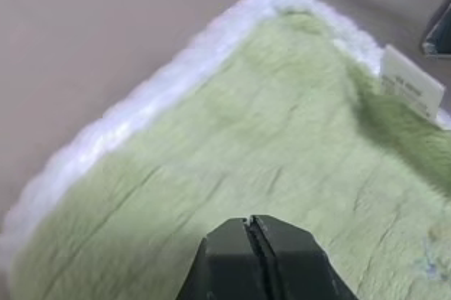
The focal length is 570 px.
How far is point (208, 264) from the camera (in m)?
0.073
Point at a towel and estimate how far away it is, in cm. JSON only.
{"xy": [271, 118], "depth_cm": 15.1}
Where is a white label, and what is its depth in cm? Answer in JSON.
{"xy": [405, 80], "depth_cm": 16.7}
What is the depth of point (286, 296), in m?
0.068
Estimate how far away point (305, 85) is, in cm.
16.3
